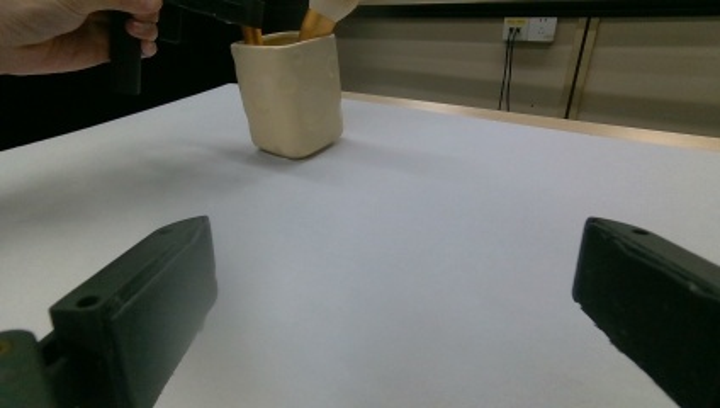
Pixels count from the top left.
Measured across, the cream square cup comes to 10 centimetres.
Relative to the camera, the cream square cup sits at a depth of 32 centimetres.
